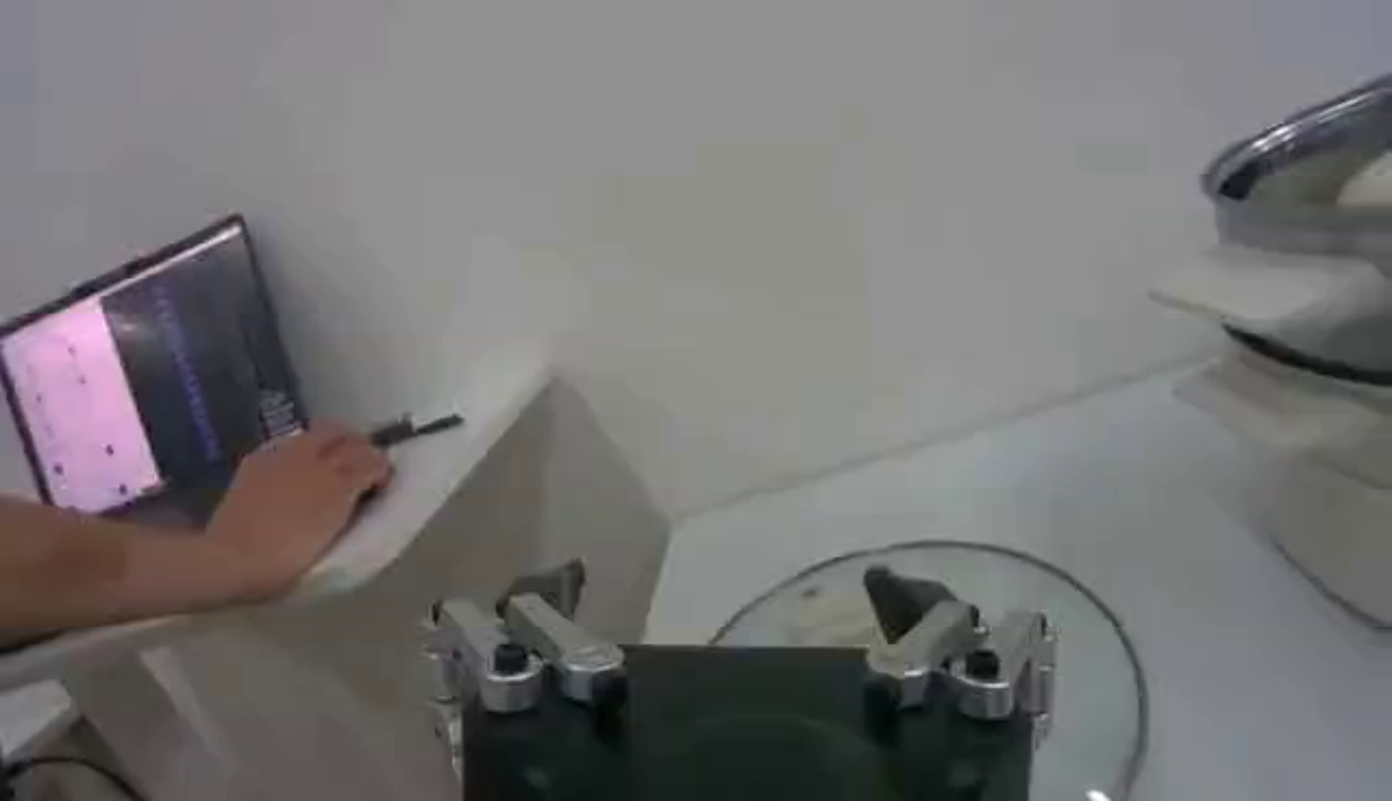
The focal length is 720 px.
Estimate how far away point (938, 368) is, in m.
0.675
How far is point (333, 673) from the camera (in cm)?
91.5
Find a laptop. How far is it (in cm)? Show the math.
Location: (140, 371)
Edges: (111, 270), (198, 516)
Span in pixels = √((198 - 111)² + (516 - 270)²) = 261 px
True span ≈ 27.6 cm
Depth = focal length × true span / span in pixels = 720 × 27.6 / 261 = 76.1 cm
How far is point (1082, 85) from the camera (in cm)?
58.1
